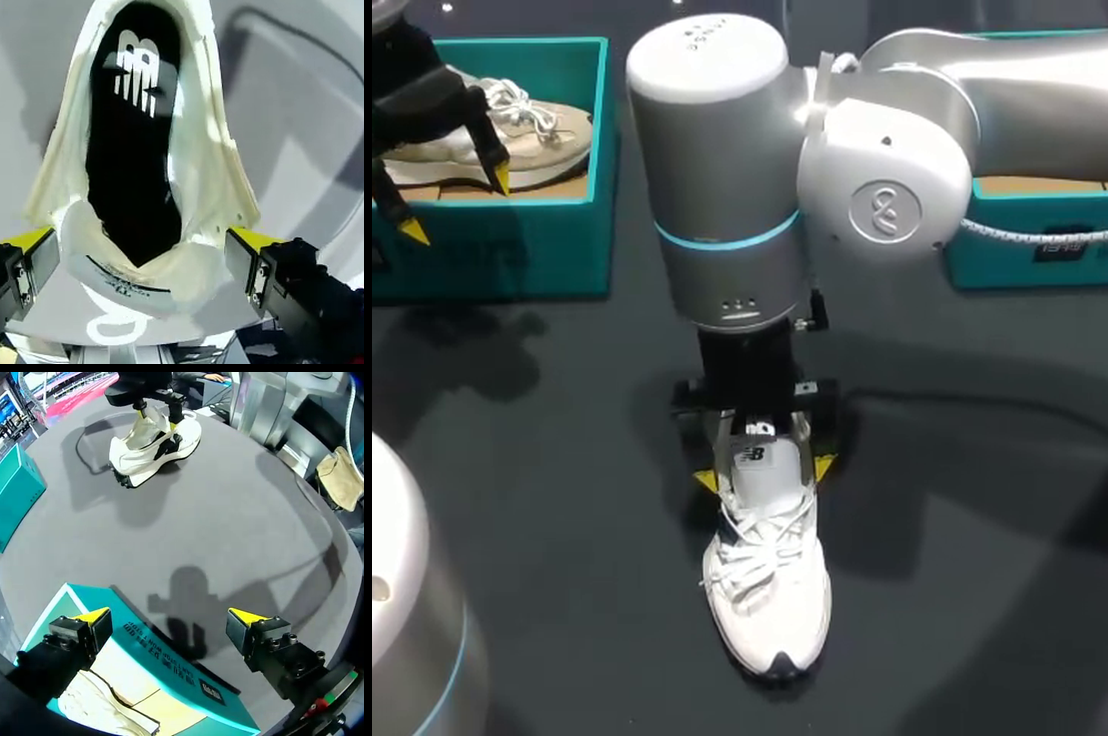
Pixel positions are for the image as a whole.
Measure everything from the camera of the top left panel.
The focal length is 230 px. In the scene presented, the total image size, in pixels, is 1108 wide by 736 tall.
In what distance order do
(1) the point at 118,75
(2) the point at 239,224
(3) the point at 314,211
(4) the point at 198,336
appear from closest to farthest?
(2) the point at 239,224
(1) the point at 118,75
(3) the point at 314,211
(4) the point at 198,336

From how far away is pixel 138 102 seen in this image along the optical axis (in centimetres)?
15.3

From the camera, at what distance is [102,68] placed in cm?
13.8

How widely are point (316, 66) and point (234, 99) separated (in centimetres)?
12.7

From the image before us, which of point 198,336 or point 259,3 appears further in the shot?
point 198,336

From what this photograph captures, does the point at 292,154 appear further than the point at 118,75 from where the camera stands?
Yes

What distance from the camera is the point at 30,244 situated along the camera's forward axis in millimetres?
82

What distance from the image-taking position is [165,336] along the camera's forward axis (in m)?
0.313

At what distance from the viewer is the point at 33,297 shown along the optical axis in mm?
78

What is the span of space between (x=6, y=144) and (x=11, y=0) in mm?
139

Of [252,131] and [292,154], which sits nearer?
[252,131]

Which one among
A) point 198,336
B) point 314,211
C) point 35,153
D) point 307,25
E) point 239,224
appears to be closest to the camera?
point 239,224

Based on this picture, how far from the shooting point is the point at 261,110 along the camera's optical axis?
0.723 ft

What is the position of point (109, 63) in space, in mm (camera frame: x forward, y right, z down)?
(138, -47, -79)

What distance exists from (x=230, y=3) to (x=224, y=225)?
0.198m

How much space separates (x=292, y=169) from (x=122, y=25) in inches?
9.07

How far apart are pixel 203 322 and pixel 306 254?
0.308 meters

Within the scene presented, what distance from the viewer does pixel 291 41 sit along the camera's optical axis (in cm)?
20.4

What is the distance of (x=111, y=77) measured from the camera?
142 millimetres

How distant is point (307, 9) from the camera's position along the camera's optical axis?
0.196 meters

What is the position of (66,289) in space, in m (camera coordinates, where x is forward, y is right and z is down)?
(0.237, -0.131, 0.136)

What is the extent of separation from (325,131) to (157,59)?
0.758 feet

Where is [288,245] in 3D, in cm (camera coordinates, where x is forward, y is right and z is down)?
(8.4, 4.2, 2.6)
